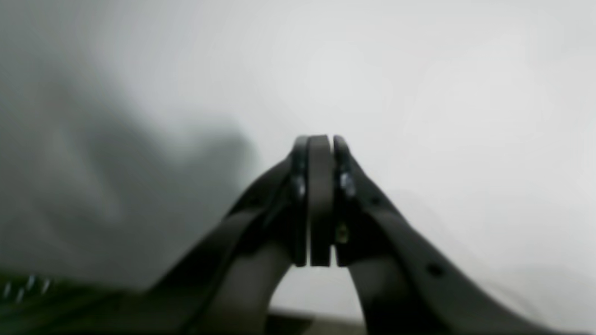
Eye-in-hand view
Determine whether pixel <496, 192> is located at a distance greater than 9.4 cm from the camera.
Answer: Yes.
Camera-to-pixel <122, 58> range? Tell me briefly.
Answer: About 27.6 cm.
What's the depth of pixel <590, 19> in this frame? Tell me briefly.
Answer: About 13.5 cm from the camera.
